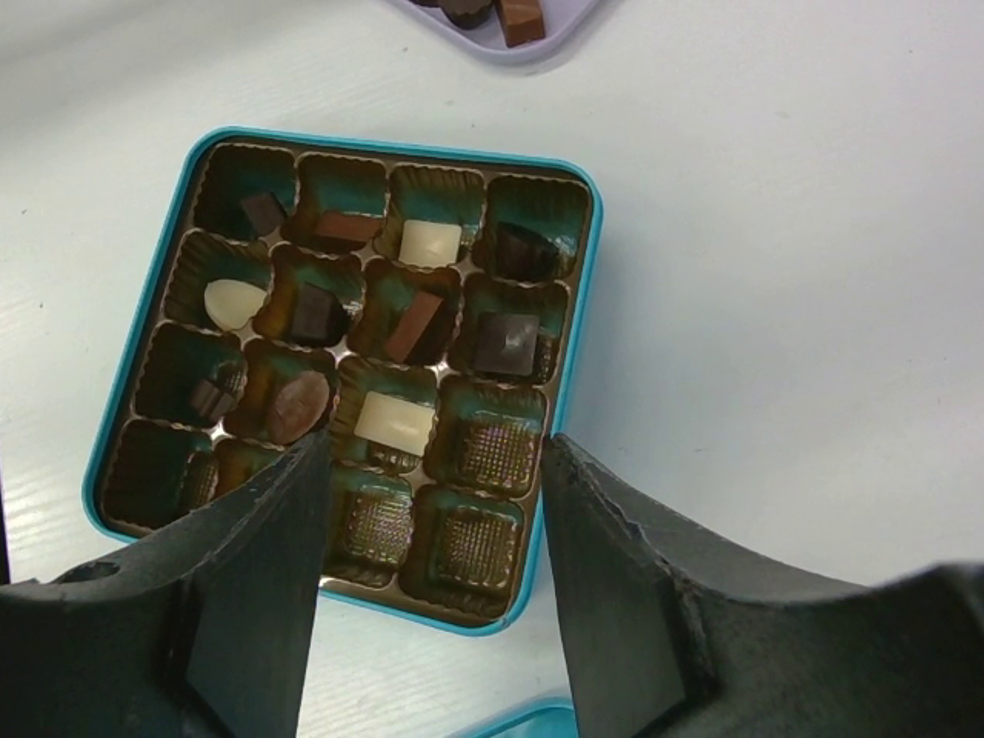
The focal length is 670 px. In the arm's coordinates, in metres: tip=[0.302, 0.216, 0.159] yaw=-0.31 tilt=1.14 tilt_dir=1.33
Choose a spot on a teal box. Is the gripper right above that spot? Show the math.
Teal box: at (437, 523)
Going straight down, the gripper lands at: (487, 491)
Offset right in the picture ≈ -0.022 m
Offset up in the picture ≈ -0.013 m
Picture right, in the arm's axes = (cos(yaw), sin(yaw)) = (cos(-0.31), sin(-0.31)) = (0.952, -0.305)
Picture up, in the arm's axes = (-sin(yaw), cos(yaw)) = (0.305, 0.952)
Move = offset right × picture right + offset up × picture up = -0.022 × (0.952, -0.305) + (-0.013) × (0.305, 0.952) = (-0.025, -0.006) m
Target = tip + move = (0.302, 0.216) + (-0.025, -0.006) = (0.277, 0.210) m
Distance to move = √((-0.025)² + (-0.006)²) = 0.026 m
Lined up (within 0.02 m)? 0.026 ≥ 0.02, so no
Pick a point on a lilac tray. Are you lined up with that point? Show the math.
Lilac tray: at (478, 37)
Going straight down, the gripper lands at: (487, 491)
Offset right in the picture ≈ -0.001 m
Offset up in the picture ≈ 0.233 m
Picture right, in the arm's axes = (cos(yaw), sin(yaw)) = (cos(-0.31), sin(-0.31)) = (0.952, -0.305)
Picture up, in the arm's axes = (-sin(yaw), cos(yaw)) = (0.305, 0.952)
Move = offset right × picture right + offset up × picture up = -0.001 × (0.952, -0.305) + 0.233 × (0.305, 0.952) = (0.070, 0.222) m
Target = tip + move = (0.302, 0.216) + (0.070, 0.222) = (0.372, 0.438) m
Distance to move = √(0.070² + 0.222²) = 0.233 m
Lined up (within 0.02 m)? 0.233 ≥ 0.02, so no
